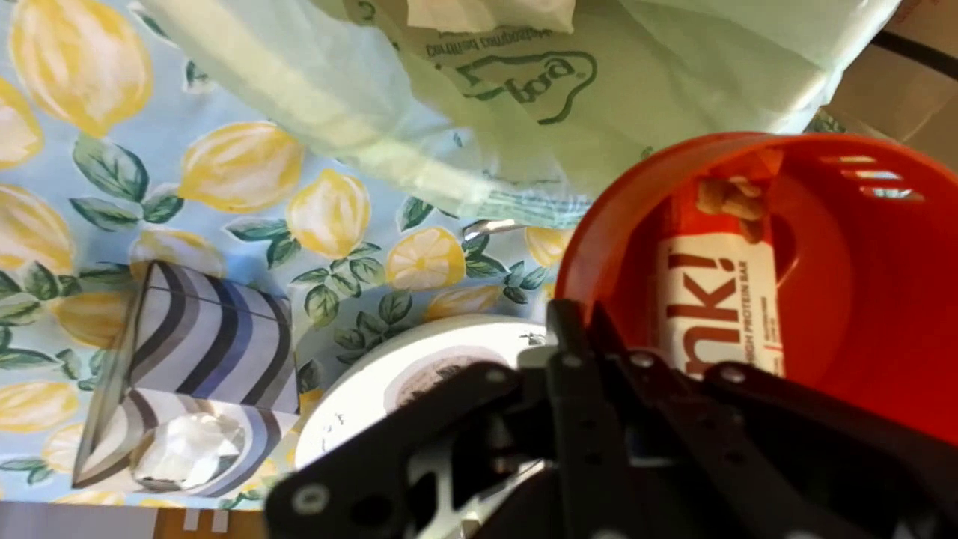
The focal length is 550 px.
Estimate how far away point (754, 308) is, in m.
0.17
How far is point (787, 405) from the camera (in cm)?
10.8
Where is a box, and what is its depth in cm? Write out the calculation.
Pixel: (197, 367)
Endpoints: (168, 491), (234, 283)
Size in pixels = sqrt((234 - 168)**2 + (491 - 283)**2) = 218 px
Physical size ~ 16.1 cm
Distance = focal length * physical size / size in pixels = 550 * 16.1 / 218 = 40.6 cm
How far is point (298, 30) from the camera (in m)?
0.18
